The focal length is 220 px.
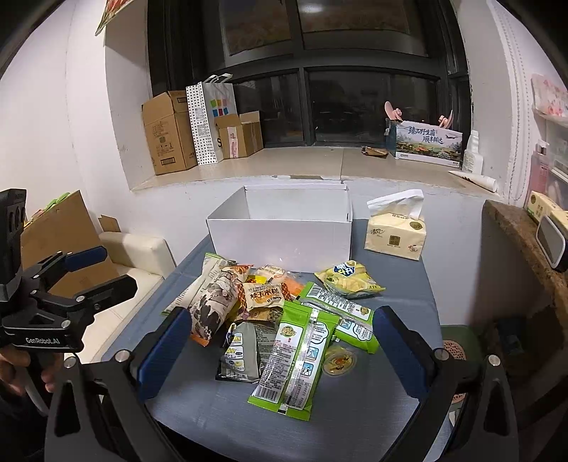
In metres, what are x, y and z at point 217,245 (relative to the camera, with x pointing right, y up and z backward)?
(-0.134, 0.001, -0.457)

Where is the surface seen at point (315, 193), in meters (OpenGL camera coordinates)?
(0.092, 0.134, -0.549)

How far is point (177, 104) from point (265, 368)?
1.011 meters

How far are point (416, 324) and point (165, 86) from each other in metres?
1.511

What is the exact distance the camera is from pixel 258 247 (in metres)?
0.431

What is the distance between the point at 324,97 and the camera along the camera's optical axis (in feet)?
2.873

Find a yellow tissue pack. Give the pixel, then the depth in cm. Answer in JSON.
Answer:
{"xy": [396, 235], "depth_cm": 41.5}

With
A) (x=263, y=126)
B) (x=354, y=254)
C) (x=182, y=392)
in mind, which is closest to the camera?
(x=182, y=392)

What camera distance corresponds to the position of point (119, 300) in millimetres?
126

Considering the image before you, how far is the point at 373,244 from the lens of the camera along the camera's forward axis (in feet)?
1.500

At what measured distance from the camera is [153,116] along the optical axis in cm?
75.9

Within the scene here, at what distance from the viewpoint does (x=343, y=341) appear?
29.3 centimetres

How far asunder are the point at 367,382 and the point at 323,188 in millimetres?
447

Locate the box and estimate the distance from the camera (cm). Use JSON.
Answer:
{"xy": [284, 238], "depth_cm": 40.4}

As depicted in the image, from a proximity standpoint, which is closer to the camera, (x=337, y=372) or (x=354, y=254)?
(x=337, y=372)

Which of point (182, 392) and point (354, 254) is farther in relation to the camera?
point (354, 254)

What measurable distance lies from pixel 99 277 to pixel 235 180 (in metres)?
0.737

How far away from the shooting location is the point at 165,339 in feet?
0.264

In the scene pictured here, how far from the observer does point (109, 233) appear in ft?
3.355

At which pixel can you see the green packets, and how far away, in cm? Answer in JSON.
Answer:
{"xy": [295, 359], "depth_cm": 24.4}

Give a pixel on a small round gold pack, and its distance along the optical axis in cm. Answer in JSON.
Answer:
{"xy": [340, 361], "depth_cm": 26.2}
